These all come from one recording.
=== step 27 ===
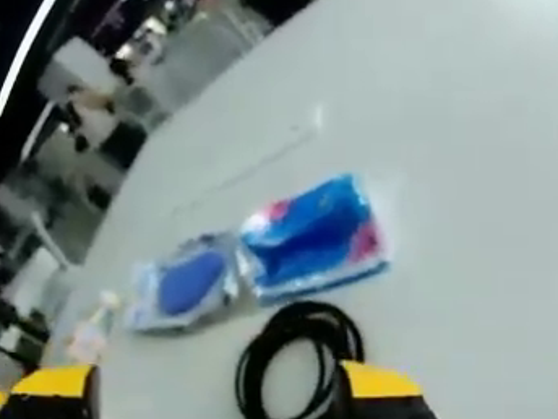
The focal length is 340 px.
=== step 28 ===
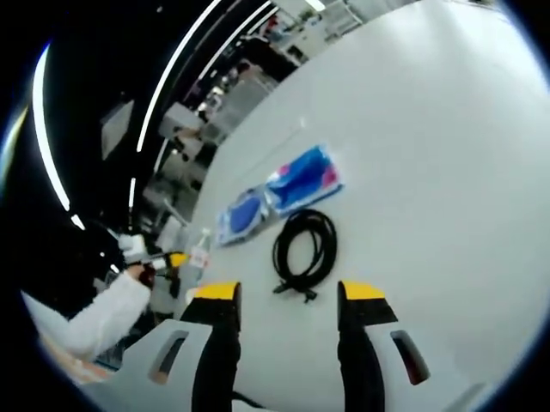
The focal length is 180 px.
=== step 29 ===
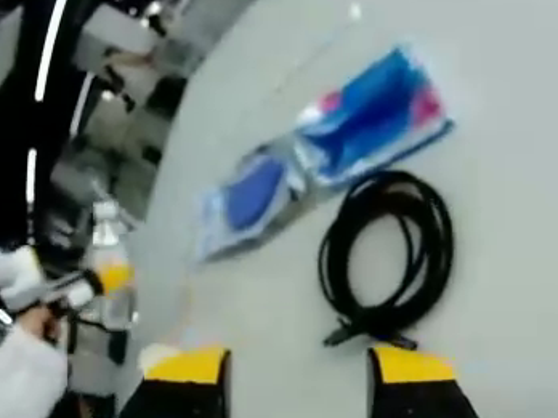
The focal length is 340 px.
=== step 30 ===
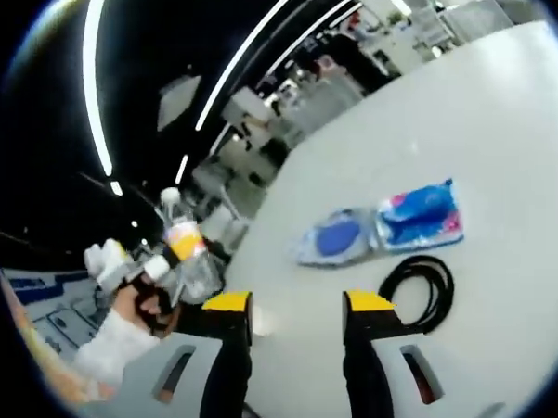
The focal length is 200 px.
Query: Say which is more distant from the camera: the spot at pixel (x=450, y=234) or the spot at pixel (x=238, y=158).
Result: the spot at pixel (x=238, y=158)
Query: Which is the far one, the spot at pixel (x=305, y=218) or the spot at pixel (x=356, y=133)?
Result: the spot at pixel (x=356, y=133)
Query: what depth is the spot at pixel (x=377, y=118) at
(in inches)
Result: 22.1 inches
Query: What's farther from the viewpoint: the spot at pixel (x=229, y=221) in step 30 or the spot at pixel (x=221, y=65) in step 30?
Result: the spot at pixel (x=221, y=65) in step 30
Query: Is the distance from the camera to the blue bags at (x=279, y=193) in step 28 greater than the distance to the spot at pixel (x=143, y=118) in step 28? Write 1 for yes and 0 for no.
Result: 0
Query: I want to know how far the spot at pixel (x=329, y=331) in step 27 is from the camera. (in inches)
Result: 9.1 inches
